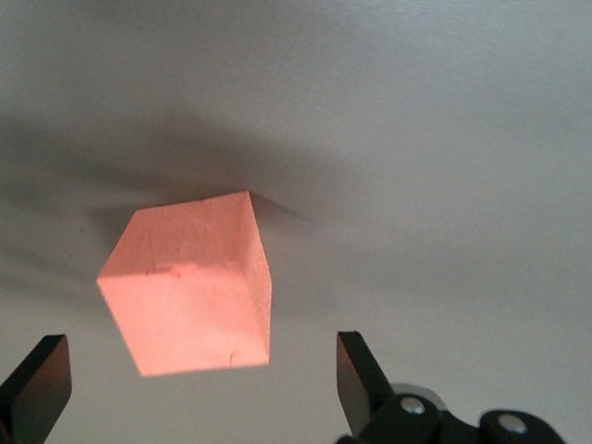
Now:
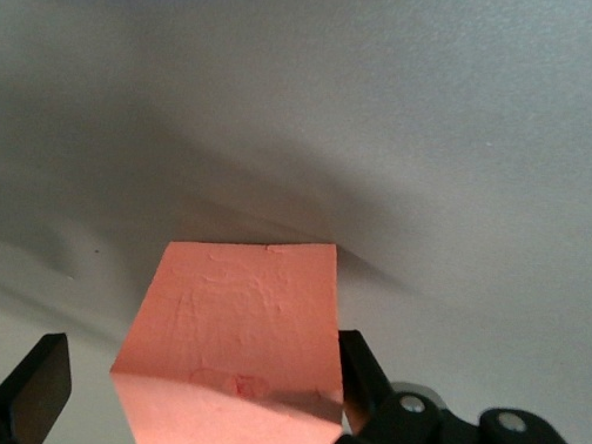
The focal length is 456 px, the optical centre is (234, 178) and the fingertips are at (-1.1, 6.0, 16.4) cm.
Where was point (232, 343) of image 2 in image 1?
[175, 252]
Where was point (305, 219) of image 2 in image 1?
[225, 176]
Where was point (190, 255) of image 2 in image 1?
[150, 214]
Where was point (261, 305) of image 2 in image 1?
[194, 231]
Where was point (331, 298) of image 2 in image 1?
[241, 219]
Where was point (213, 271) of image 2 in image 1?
[164, 220]
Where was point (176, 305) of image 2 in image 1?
[140, 240]
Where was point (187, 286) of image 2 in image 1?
[147, 230]
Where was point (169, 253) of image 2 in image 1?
[135, 216]
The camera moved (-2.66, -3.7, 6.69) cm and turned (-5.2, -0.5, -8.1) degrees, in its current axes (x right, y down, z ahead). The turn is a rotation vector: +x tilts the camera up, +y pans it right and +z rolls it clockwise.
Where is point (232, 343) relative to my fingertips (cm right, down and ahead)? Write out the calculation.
Same point in image 1: (175, 252)
Lens distortion: small
With the camera's turn undone = (175, 252) rotated by (5.2, 0.5, 8.1) degrees = (173, 201)
Parallax in y = 201 - 343 = -142 px
Pixels from centre = 201 - 178 = 23 px
Depth = (focal length * move down - pixels from centre * move ahead) / parallax = (456 * (-3.7) - 23 * 6.69) / (-142) = (-1687.2 - 153.87) / (-142) = -1841.07 / (-142) = 13.0 cm
Right of the camera = (x - centre x) * depth / focal length = (232 - 234) * 13.0 / 456 = -0.1 cm
Down from the camera = (y - centre y) * depth / focal length = (343 - 178) * 13.0 / 456 = 4.7 cm
From the fingertips = (right, down, depth) - fingertips = (-0.1, 4.7, 13.0) - (-1.1, 6.0, 16.4) = (1.0, -1.3, -3.4) cm
Between the fingers? maybe
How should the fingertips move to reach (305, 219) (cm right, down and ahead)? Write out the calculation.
Same point in image 1: (225, 176)
Lens distortion: small
With the camera's turn undone = (225, 176) rotated by (5.2, 0.5, 8.1) degrees = (232, 134)
Parallax in y = 134 - 219 = -85 px
Pixels from centre = 134 - 178 = -44 px
Depth = (focal length * move down - pixels from centre * move ahead) / parallax = (456 * (-3.7) - (-44) * 6.69) / (-85) = (-1687.2 - (-294.36)) / (-85) = -1392.84 / (-85) = 16.4 cm
Right of the camera = (x - centre x) * depth / focal length = (305 - 234) * 16.4 / 456 = 2.6 cm
Down from the camera = (y - centre y) * depth / focal length = (219 - 178) * 16.4 / 456 = 1.5 cm
From the fingertips = (right, down, depth) - fingertips = (2.6, 1.5, 16.4) - (-1.1, 6.0, 16.4) = (3.7, -4.5, 0.0) cm
Between the fingers? no
